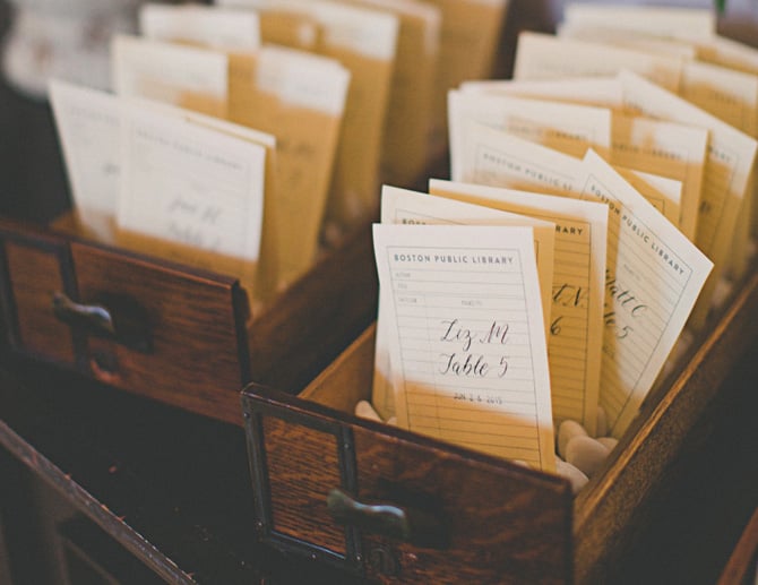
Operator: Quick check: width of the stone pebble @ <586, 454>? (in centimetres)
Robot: 1.9 cm
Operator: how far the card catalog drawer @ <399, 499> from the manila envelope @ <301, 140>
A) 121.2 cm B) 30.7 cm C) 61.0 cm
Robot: B
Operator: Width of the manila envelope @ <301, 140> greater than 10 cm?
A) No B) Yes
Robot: A
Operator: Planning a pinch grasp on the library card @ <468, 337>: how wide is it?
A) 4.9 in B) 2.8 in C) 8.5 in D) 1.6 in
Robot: B
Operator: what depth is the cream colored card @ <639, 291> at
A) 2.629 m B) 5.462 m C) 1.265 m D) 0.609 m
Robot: D
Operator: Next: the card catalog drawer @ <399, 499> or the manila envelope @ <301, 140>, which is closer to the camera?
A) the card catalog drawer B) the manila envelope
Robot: A
